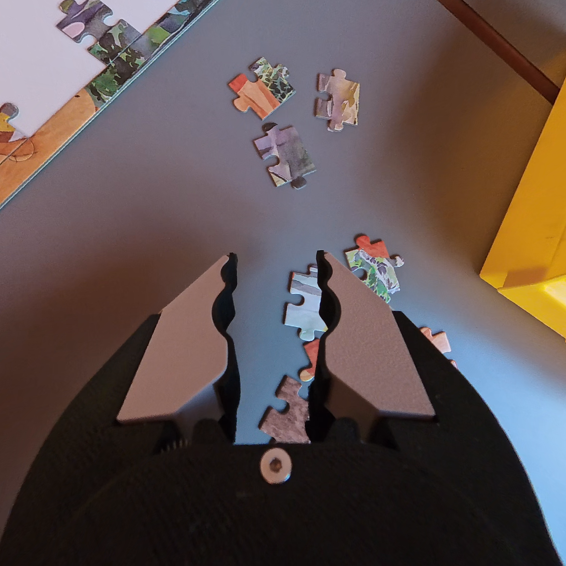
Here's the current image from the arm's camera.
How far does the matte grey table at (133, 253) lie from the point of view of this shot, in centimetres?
15.5 centimetres

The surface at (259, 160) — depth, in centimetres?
17.6 centimetres

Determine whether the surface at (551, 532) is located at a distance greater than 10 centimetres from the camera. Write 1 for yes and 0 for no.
1

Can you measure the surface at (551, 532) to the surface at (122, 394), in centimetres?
29.7 centimetres

